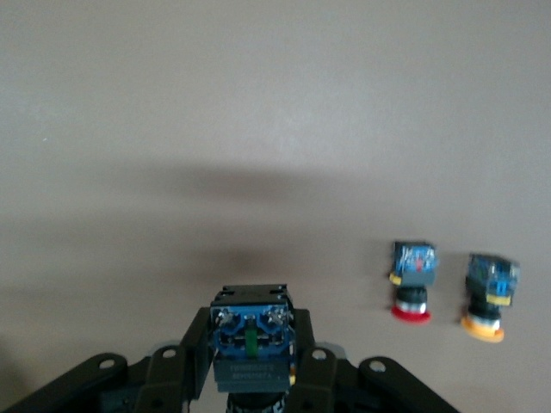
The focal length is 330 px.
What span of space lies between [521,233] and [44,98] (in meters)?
0.497

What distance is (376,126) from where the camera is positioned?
12.75 inches

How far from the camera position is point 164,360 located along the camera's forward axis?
0.373 feet

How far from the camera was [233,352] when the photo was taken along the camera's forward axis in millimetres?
135

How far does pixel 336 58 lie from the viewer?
314mm

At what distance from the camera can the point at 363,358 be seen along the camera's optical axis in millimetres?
366

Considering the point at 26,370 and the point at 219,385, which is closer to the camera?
the point at 219,385

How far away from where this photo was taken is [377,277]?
35.0 centimetres

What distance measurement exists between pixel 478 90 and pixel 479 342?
0.876ft

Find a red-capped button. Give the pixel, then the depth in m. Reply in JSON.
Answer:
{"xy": [411, 289], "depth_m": 0.327}

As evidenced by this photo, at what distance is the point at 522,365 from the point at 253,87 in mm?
417

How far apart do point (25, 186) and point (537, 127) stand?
0.514 meters

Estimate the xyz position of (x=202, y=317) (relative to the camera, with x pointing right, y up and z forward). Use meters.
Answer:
(-0.033, -0.048, 0.146)

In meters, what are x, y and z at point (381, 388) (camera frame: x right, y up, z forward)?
(0.031, -0.054, 0.098)

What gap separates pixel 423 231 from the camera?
34.2cm

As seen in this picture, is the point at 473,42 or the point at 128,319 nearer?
the point at 473,42

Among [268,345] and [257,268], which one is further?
[257,268]

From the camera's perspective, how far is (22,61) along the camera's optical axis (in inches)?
12.39
